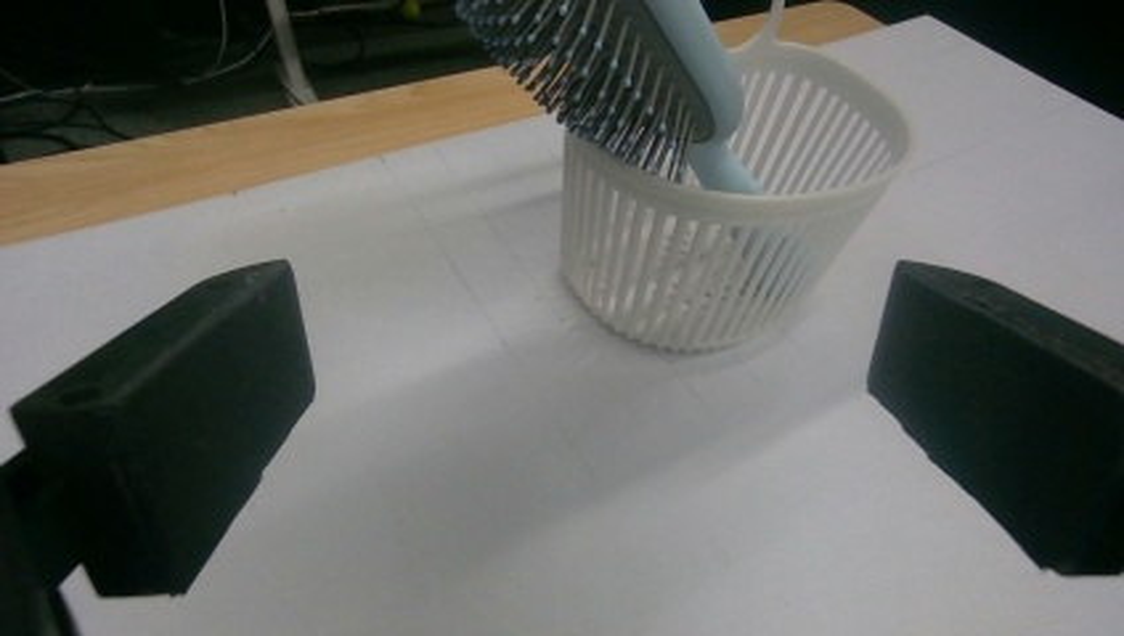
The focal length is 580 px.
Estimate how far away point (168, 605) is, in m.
0.177
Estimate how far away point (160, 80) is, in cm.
139.5
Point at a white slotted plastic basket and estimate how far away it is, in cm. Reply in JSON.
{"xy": [695, 263], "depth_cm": 21.0}
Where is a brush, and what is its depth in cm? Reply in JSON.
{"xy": [618, 62], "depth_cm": 15.6}
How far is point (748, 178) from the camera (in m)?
0.219
